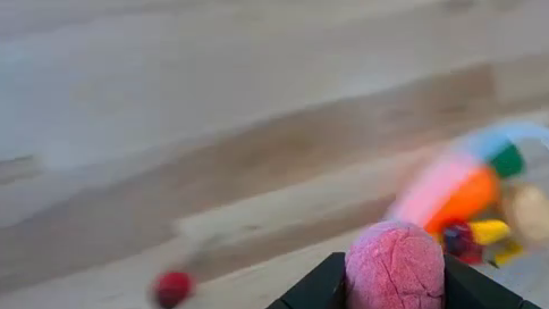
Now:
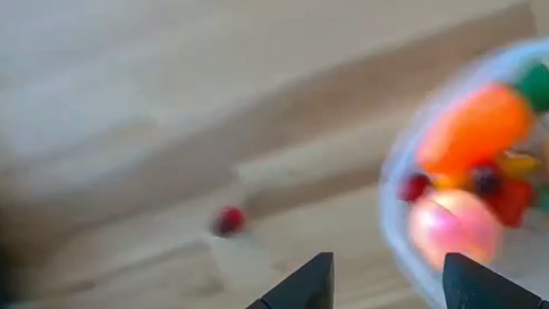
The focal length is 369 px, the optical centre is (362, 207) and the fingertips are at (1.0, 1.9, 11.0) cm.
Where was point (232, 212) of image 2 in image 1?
[178, 276]
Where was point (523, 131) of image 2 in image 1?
[490, 195]
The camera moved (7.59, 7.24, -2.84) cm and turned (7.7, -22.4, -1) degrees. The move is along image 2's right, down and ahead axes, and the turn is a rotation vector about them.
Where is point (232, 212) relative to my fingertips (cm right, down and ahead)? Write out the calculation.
Match in image 1: (178, 276)
Lens distortion: small
Corrected for the turn = (178, 276) rotated by (-7.7, 22.4, 1) degrees = (331, 317)
Disparity in y = 317 - 212 = 105 px
Pixels from centre = 317 - 207 = 110 px
Depth = (focal length * move down - pixels from centre * move ahead) / disparity = (369 * 7.24 - 110 * (-2.84)) / 105 = (2671.56 - (-312.4)) / 105 = 2983.96 / 105 = 28.4 cm
Right of the camera = (x - centre x) * depth / focal length = (232 - 362) * 28.4 / 369 = -10.0 cm
Down from the camera = (y - centre y) * depth / focal length = (212 - 207) * 28.4 / 369 = 0.4 cm
Offset = (right, down, depth) - fingertips = (-10.0, 0.4, 28.4) - (1.0, 1.9, 11.0) = (-11.0, -1.5, 17.4) cm
Would the fingertips close on that exact spot? no
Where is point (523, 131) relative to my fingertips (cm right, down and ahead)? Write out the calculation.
Match in image 1: (490, 195)
Lens distortion: small
Corrected for the turn = (490, 195) rotated by (-7.7, 22.4, 1) degrees = (690, 253)
Disparity in x = 690 - 523 = 167 px
Pixels from centre = 690 - 362 = 328 px
Depth = (focal length * move right - pixels from centre * move ahead) / disparity = (369 * 7.59 - 328 * (-2.84)) / 167 = (2800.71 - (-931.52)) / 167 = 3732.23 / 167 = 22.3 cm
Right of the camera = (x - centre x) * depth / focal length = (523 - 362) * 22.3 / 369 = 9.7 cm
Down from the camera = (y - centre y) * depth / focal length = (131 - 207) * 22.3 / 369 = -4.6 cm
Offset = (right, down, depth) - fingertips = (9.7, -4.6, 22.3) - (1.0, 1.9, 11.0) = (8.7, -6.5, 11.3) cm
Would the fingertips close on that exact spot? no
